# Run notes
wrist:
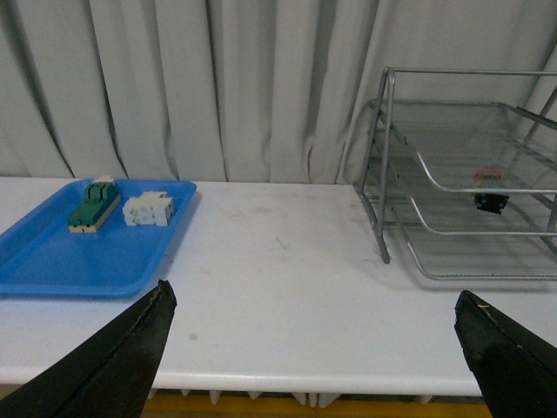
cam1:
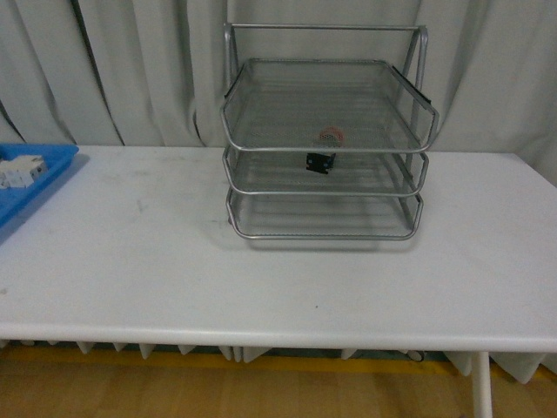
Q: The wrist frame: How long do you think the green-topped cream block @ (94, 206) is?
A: 11.3 cm.
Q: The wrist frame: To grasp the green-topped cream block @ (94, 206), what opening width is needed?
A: 5.7 cm.
